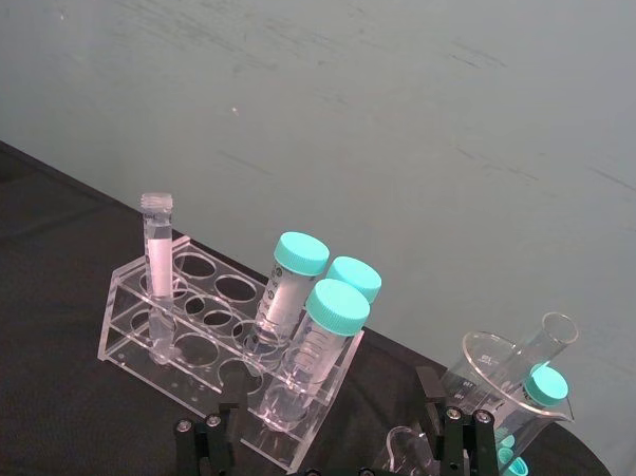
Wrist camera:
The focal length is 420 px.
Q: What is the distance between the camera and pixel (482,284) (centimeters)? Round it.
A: 75 cm
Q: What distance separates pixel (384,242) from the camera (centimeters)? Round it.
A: 78 cm
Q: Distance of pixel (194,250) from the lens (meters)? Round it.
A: 0.32 m
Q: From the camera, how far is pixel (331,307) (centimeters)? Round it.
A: 22 cm
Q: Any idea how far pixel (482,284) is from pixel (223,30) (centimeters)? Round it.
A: 65 cm
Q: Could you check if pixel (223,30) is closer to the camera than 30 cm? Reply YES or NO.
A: NO
